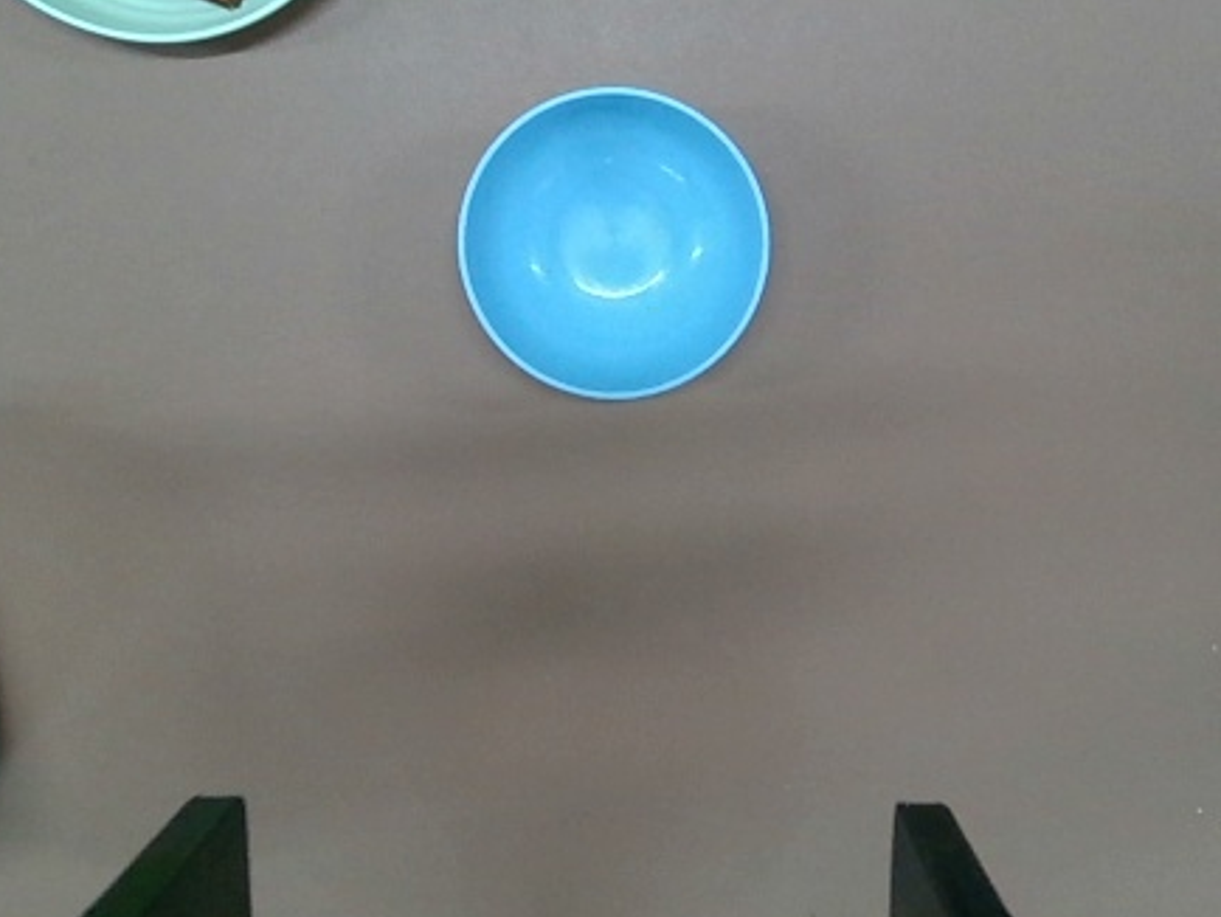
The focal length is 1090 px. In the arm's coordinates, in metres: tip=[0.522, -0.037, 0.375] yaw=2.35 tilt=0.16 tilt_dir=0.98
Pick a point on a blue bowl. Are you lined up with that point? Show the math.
Blue bowl: pixel (614, 212)
Spot straight below the gripper: (596, 368)
Gap right in the picture ≈ 0.010 m
Gap up in the picture ≈ 0.069 m
Picture right, in the arm's axes = (cos(yaw), sin(yaw)) = (cos(2.35), sin(2.35)) = (-0.703, 0.711)
Picture up, in the arm's axes = (-sin(yaw), cos(yaw)) = (-0.711, -0.703)
Move = gap right × picture right + gap up × picture up = 0.010 × (-0.703, 0.711) + 0.069 × (-0.711, -0.703) = (-0.056, -0.041) m
New position = tip + move = (0.522, -0.037) + (-0.056, -0.041) = (0.466, -0.078) m
Distance to move = √((-0.056)² + (-0.041)²) = 0.069 m
Lined up (within 0.02 m)? 0.069 ≥ 0.02, so no
